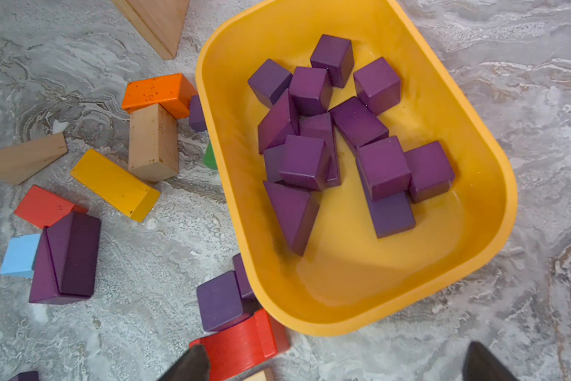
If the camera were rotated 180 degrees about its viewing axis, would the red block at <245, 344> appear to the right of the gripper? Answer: yes
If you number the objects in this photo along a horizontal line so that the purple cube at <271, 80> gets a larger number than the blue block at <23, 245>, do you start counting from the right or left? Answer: left
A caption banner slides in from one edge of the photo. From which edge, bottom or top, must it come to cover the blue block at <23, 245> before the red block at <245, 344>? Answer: top
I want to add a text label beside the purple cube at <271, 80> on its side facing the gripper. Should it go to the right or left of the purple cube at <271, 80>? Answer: right
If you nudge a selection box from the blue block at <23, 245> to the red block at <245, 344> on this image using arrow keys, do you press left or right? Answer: right
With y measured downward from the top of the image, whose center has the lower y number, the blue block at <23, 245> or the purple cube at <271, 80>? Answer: the purple cube
